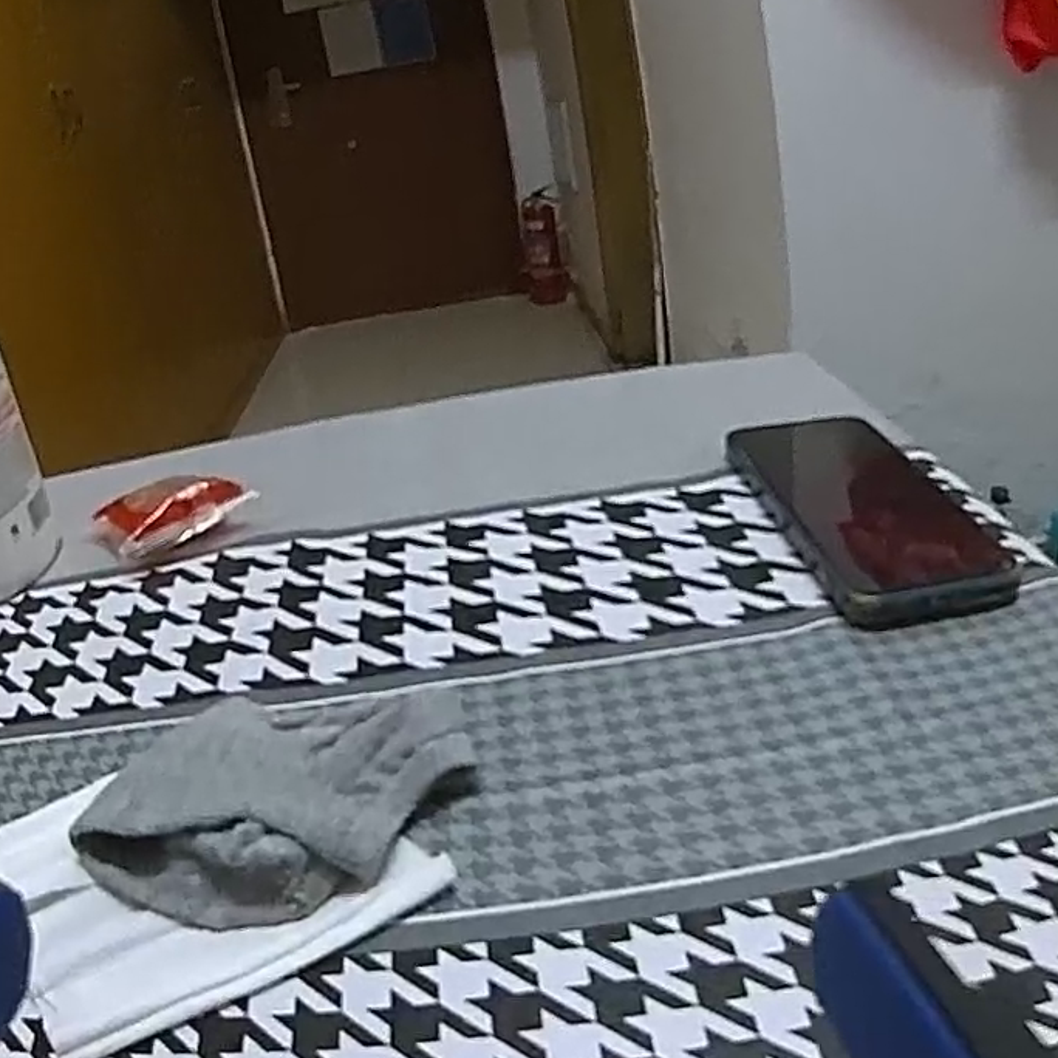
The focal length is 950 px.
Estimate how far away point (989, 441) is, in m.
1.318
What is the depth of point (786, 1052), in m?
0.184
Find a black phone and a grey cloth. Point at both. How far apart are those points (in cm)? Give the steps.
Black phone: pixel (866, 518), depth: about 34.9 cm
Grey cloth: pixel (240, 819), depth: about 24.5 cm
Offset in the image plane: about 24.5 cm
Depth offset = 34.9 - 24.5 = 10.4 cm
Total distance = sqrt(offset in the image plane^2 + depth offset^2) = sqrt(24.5^2 + 10.4^2) = 26.6 cm
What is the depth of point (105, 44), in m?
2.055
